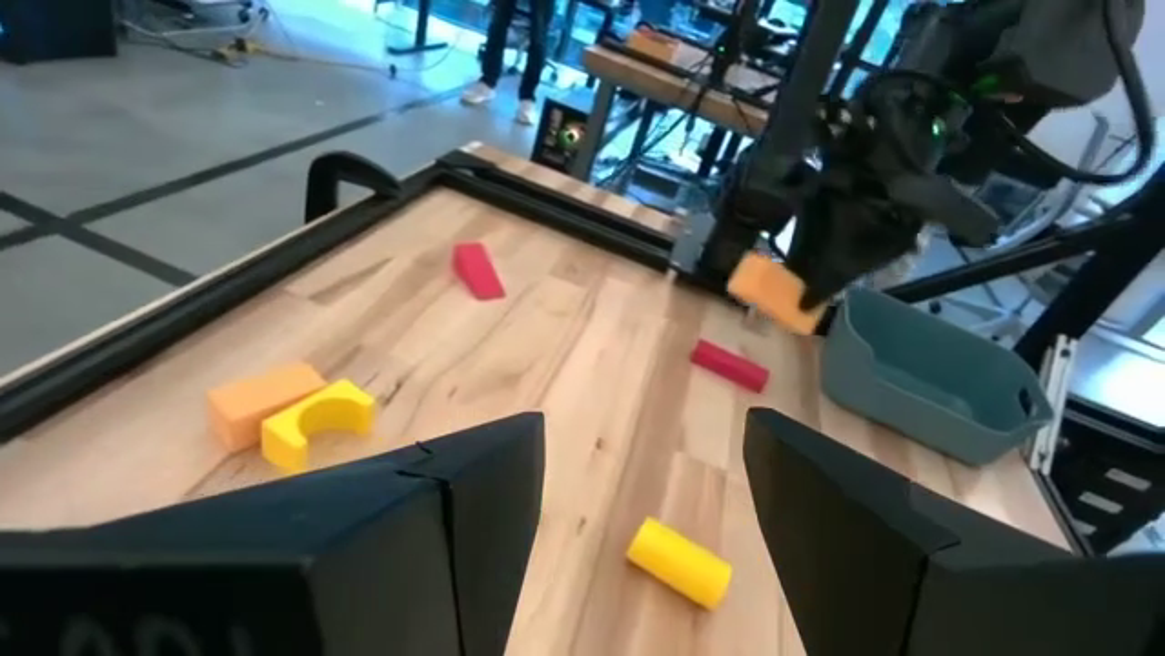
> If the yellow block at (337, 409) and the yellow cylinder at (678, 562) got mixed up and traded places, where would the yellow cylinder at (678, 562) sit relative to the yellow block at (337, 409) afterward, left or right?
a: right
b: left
b
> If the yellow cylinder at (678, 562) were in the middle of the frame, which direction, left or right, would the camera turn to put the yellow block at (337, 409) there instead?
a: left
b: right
a
